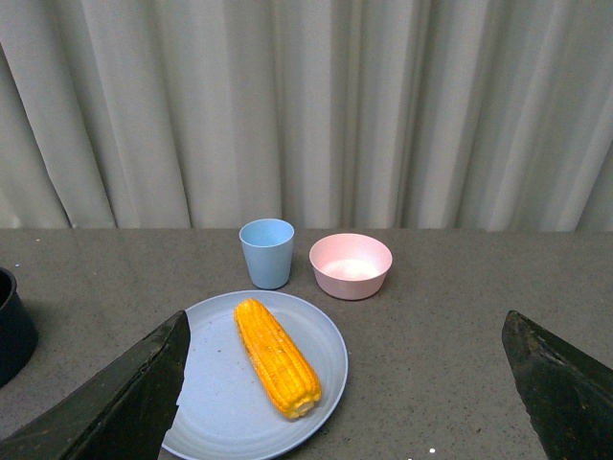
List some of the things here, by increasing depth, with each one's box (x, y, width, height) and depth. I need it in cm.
1. yellow corn cob: [234, 299, 88, 120]; 36.4 cm
2. light blue plate: [163, 290, 186, 170]; 38.4 cm
3. black cup: [0, 267, 38, 120]; 43.6 cm
4. blue cup: [239, 218, 55, 71]; 57.9 cm
5. pink bowl: [309, 233, 84, 67]; 60.4 cm
6. gray curtain: [0, 0, 613, 231]; 64.5 cm

